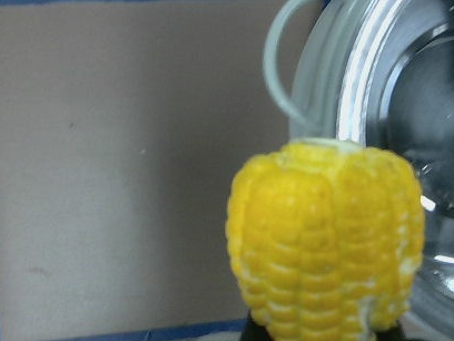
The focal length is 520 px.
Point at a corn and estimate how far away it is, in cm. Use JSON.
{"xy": [325, 223], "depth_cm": 11.6}
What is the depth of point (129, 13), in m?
0.35
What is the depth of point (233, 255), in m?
0.13
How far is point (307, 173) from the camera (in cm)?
12.5
